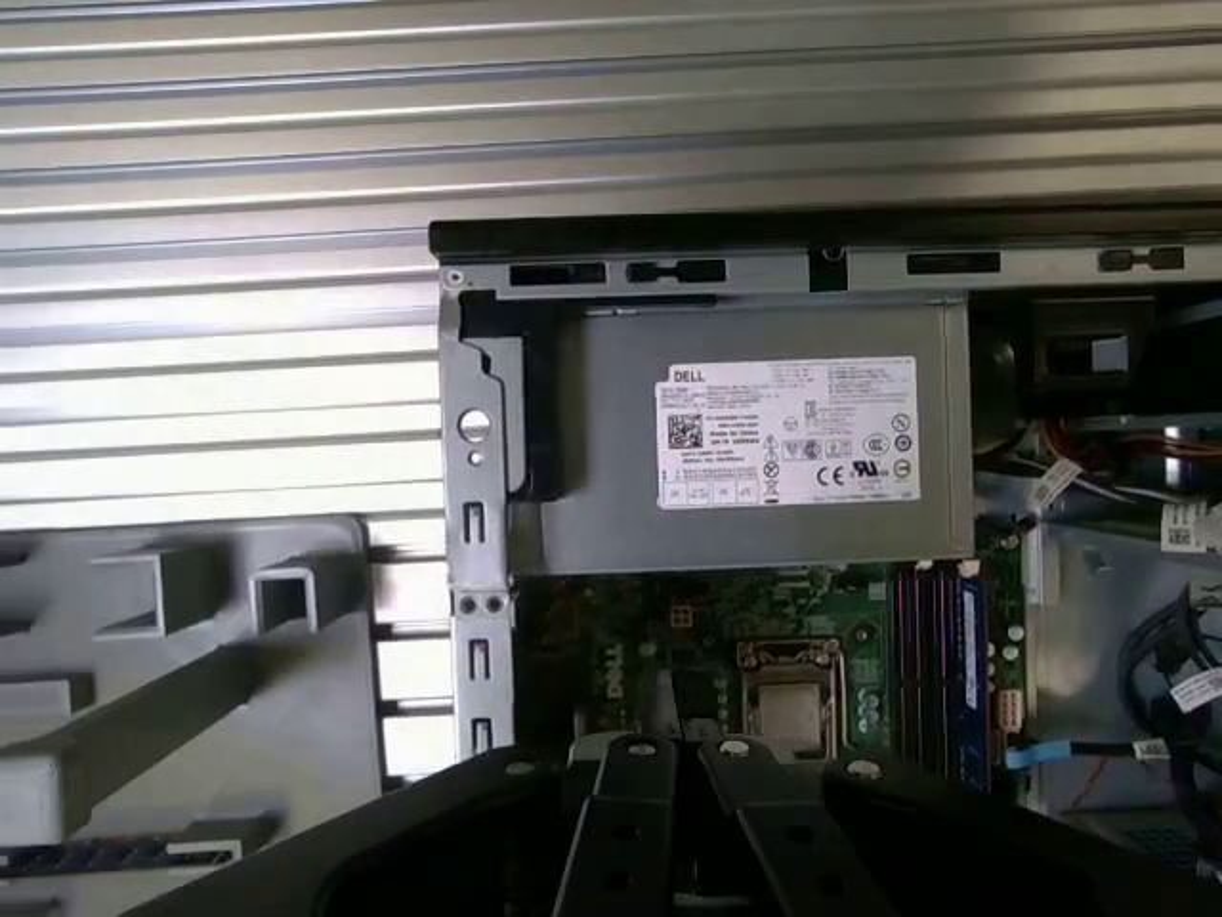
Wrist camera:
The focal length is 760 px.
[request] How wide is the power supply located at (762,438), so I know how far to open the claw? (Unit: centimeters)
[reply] 7.8
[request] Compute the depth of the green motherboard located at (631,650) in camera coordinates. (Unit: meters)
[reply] 0.367
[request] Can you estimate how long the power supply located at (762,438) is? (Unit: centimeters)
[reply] 12.2
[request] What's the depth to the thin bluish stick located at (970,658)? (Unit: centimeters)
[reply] 34.7
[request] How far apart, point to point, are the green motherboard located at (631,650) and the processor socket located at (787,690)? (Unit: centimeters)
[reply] 7.8
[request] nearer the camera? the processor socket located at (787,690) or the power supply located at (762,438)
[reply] power supply
